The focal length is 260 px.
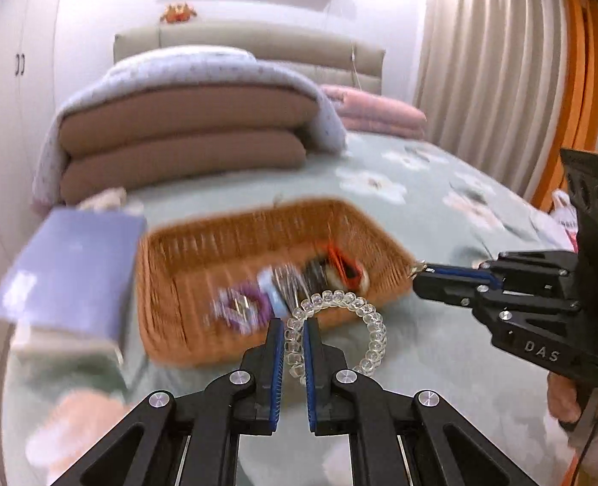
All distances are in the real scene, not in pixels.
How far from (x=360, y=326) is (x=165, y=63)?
61.5 cm

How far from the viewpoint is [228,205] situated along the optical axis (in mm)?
476

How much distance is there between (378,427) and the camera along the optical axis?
0.055 meters

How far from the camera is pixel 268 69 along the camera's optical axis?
52.4 centimetres

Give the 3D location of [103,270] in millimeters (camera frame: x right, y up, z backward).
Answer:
(-243, -30, -261)

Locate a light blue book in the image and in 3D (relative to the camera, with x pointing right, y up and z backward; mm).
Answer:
(70,273), at (-278, -32, -229)

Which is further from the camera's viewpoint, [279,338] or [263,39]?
[263,39]

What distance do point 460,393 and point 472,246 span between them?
13.50 inches

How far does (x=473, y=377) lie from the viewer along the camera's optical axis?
8.90 inches

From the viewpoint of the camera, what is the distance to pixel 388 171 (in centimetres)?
76.6

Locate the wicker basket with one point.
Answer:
(258, 238)

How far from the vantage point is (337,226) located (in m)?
0.384

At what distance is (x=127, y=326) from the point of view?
0.237 meters

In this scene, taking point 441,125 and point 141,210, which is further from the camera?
point 441,125

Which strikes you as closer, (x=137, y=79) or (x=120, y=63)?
(x=137, y=79)

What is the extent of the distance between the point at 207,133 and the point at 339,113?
0.926m

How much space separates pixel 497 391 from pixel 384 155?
89.2 cm

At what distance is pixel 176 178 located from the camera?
0.543 meters

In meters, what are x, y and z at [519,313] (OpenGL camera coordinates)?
(0.112, -0.034, -0.095)

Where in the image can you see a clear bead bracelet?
(345, 324)
